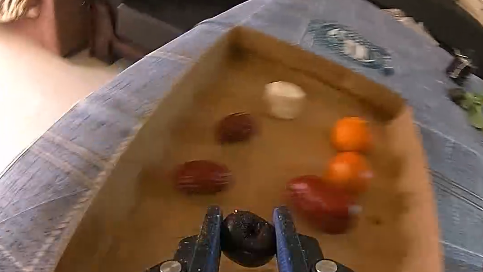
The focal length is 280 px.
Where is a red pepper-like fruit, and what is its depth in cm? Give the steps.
Position in the image: (318, 202)
Opposite edges: (308, 222), (331, 183)
Size in pixels = sqrt((331 - 308)^2 + (222 - 183)^2) = 45 px
True size ≈ 2.9 cm
Distance from the camera = focal length * true size / size in pixels = 280 * 2.9 / 45 = 18.0 cm
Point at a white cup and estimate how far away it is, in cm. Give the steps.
Position in the image: (284, 99)
Opposite edges: (263, 97), (302, 103)
Size in pixels = sqrt((302 - 263)^2 + (103 - 97)^2) = 39 px
True size ≈ 3.4 cm
Distance from the camera = focal length * true size / size in pixels = 280 * 3.4 / 39 = 24.4 cm
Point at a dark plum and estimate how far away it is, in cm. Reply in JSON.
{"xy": [248, 238], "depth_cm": 10.9}
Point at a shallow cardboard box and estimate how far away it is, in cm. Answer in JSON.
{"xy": [178, 91], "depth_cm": 18.6}
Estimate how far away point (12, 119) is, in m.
0.94
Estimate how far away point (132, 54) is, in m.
1.18
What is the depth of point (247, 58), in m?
0.28
